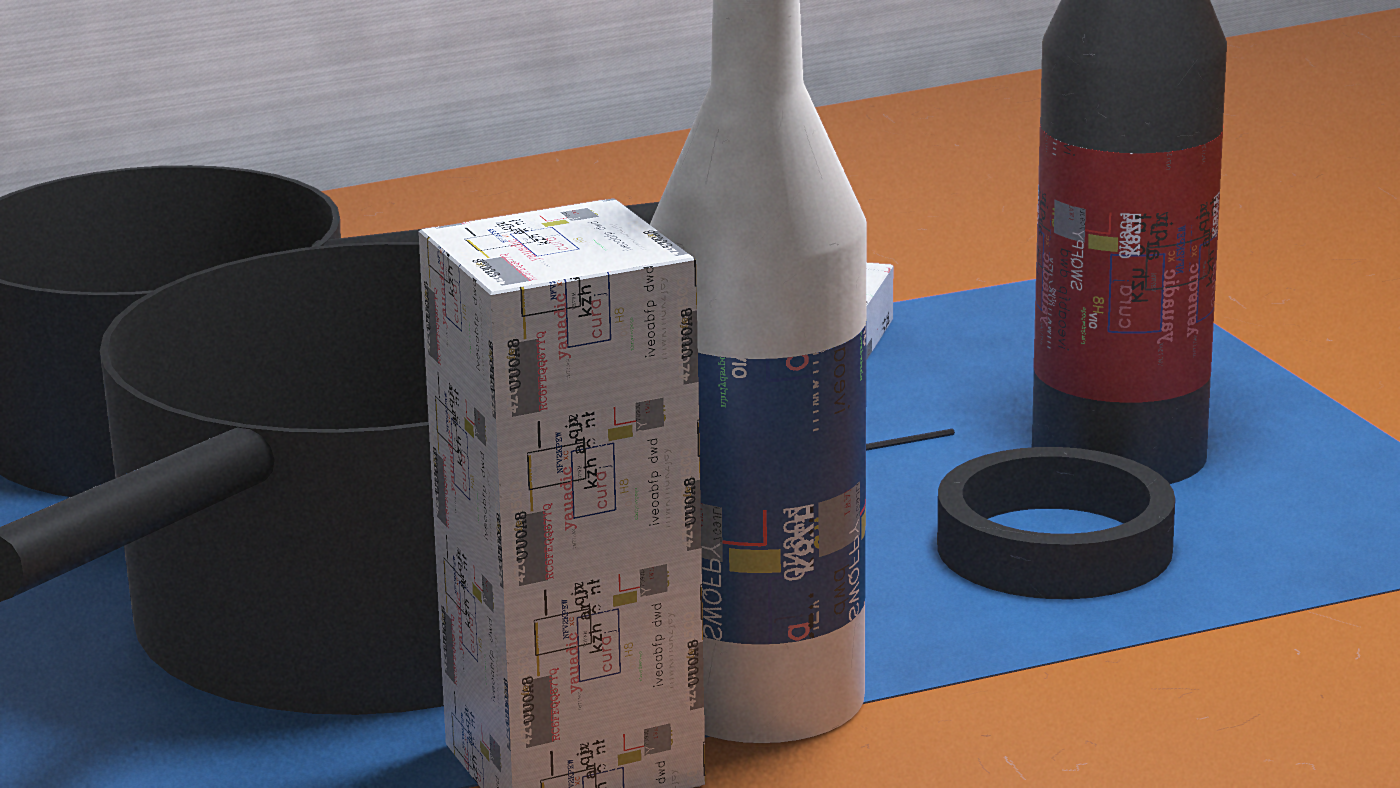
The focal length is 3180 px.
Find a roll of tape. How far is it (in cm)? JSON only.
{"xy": [1055, 553], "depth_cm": 124.7}
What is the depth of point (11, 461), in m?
1.372
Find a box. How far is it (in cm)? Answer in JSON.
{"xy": [566, 498], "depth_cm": 105.7}
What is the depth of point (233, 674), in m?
1.182
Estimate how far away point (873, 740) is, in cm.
115.3
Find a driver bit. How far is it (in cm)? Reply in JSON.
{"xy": [910, 439], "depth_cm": 139.9}
